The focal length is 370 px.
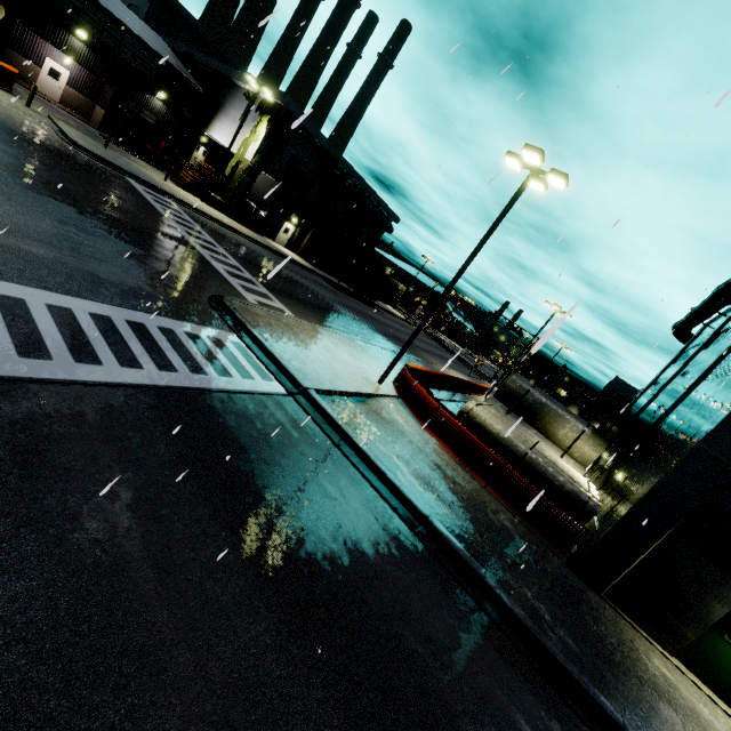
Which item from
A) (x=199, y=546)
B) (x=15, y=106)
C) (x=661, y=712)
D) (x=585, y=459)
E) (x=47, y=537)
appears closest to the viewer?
(x=47, y=537)

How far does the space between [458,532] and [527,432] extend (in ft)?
29.0

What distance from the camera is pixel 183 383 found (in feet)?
24.1

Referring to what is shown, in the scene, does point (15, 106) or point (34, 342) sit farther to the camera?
point (15, 106)

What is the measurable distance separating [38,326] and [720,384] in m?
20.0

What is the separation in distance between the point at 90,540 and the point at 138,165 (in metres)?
32.2

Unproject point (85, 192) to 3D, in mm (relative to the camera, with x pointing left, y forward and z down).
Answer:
(10813, 14094, -6673)

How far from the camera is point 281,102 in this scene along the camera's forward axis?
28734 mm

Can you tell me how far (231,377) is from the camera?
872cm

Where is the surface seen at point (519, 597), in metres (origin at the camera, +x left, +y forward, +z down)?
(-3.59, 8.54, 5.43)

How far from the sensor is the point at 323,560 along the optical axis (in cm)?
562

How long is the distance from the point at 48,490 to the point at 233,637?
2.61m

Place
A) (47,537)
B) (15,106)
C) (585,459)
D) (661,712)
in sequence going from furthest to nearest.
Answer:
1. (15,106)
2. (585,459)
3. (661,712)
4. (47,537)

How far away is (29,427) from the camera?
4543 mm

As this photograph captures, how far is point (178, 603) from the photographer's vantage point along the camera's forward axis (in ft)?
12.7

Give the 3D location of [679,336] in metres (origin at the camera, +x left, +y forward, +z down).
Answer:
(-25.43, 29.64, -2.36)

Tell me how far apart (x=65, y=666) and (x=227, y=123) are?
4030 centimetres

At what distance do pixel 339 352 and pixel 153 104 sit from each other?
3213 centimetres

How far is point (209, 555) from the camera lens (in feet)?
14.9

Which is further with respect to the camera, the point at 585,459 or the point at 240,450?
the point at 585,459

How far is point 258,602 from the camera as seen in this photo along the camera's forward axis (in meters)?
4.42

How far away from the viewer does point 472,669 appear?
555 cm

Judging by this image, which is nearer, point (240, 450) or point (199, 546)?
point (199, 546)
